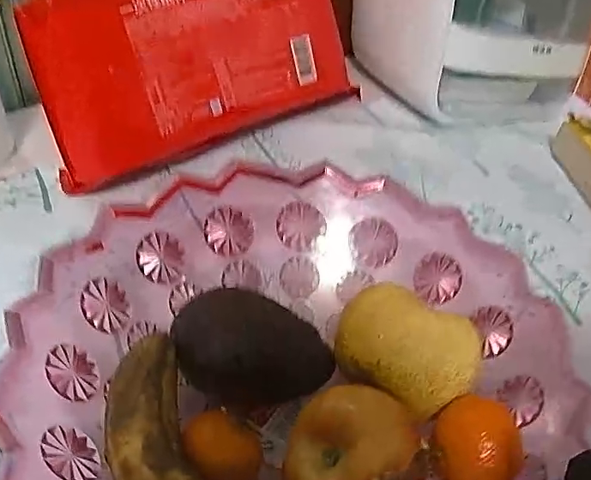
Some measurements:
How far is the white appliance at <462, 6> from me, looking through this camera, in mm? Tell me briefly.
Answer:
419 mm, roughly.
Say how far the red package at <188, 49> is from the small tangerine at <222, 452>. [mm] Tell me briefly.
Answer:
Best guess: 292 mm.
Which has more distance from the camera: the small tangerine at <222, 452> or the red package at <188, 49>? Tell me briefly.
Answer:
The more distant is the red package.
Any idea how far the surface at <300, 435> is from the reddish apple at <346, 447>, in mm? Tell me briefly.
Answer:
Best guess: 24 mm.
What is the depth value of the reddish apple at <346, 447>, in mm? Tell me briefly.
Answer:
Looks like 192 mm.
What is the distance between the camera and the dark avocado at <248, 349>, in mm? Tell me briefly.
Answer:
237 mm, roughly.
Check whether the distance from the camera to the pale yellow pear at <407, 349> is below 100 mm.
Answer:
no
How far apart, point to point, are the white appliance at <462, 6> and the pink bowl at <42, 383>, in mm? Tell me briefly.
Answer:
Roughly 435 mm.
